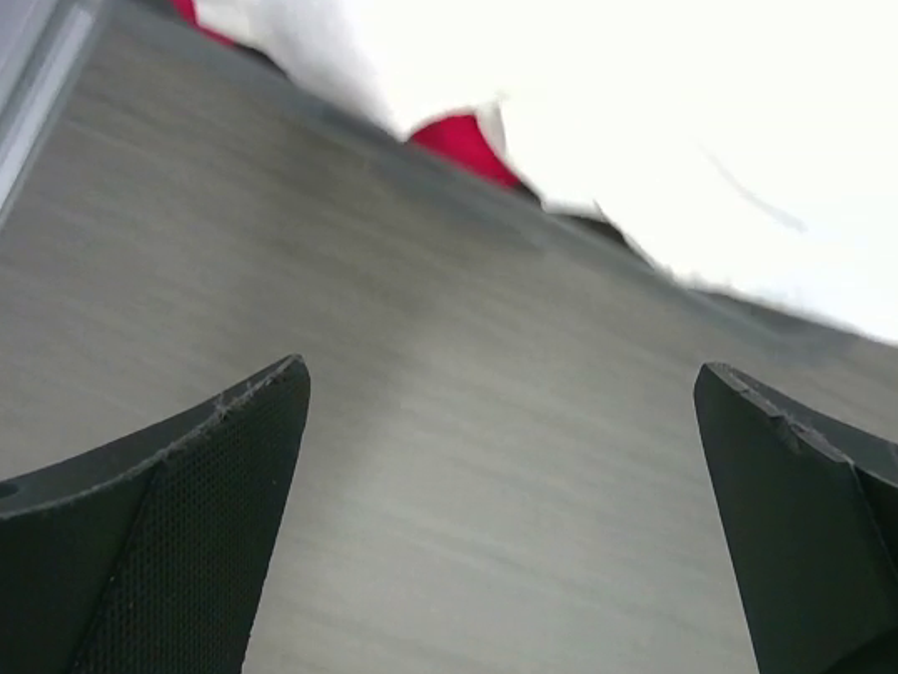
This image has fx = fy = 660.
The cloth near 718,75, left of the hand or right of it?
right
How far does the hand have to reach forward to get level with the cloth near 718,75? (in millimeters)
198 mm
